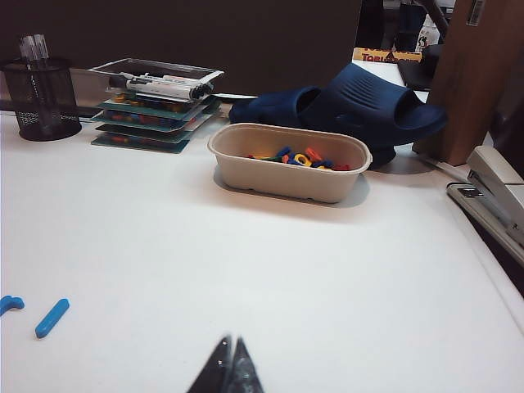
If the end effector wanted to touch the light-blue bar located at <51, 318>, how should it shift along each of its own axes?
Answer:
left: 145 mm / down: 130 mm / forward: 115 mm
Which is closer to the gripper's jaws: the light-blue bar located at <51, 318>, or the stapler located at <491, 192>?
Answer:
the light-blue bar
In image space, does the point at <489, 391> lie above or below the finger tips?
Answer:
below
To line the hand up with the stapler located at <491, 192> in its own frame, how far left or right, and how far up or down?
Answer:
right: 245 mm / down: 126 mm
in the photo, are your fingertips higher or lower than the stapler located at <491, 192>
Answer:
lower
